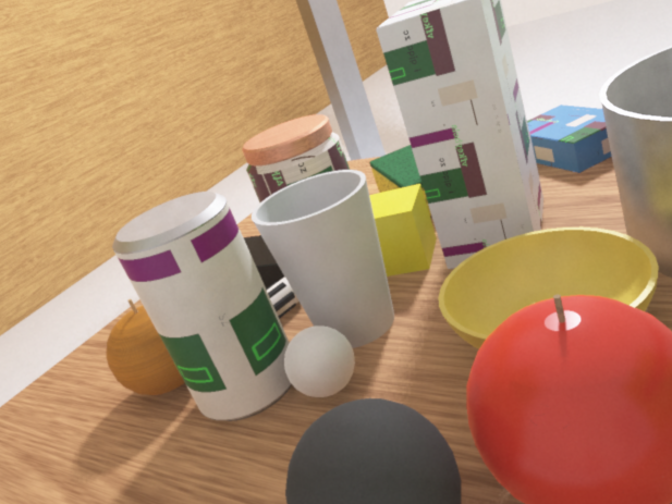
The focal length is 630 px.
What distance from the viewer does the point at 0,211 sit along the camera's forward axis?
97.65 inches

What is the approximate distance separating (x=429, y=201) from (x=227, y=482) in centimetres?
21.6

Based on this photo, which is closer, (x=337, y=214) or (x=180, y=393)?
(x=337, y=214)

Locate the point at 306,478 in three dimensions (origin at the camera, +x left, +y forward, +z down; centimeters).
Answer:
(1.0, 22.0, 7.9)

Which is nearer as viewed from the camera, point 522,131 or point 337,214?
point 337,214

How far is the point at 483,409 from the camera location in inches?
8.72

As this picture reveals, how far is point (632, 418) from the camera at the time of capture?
7.60 inches

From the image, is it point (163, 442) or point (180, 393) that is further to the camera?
point (180, 393)

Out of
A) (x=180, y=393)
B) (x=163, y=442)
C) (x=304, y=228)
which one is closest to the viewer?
(x=304, y=228)

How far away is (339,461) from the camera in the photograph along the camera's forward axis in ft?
0.707

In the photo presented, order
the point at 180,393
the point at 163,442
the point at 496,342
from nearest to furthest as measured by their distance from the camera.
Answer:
the point at 496,342, the point at 163,442, the point at 180,393

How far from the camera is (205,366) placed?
34.6 centimetres

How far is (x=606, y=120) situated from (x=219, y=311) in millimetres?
241

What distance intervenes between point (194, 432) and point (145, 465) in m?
0.032

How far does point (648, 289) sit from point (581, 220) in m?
0.155

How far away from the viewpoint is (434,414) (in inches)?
12.40

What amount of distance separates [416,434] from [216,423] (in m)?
0.181

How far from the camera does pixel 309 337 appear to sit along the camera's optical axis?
0.343 meters

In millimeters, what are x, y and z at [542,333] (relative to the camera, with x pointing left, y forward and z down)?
(-72, 217, 28)

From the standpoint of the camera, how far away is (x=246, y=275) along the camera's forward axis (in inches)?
13.61

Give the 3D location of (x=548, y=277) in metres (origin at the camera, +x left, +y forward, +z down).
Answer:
(-0.126, 0.373, 0.015)

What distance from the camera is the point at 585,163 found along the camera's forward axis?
0.509 m

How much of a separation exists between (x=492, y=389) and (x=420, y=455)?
0.112 ft
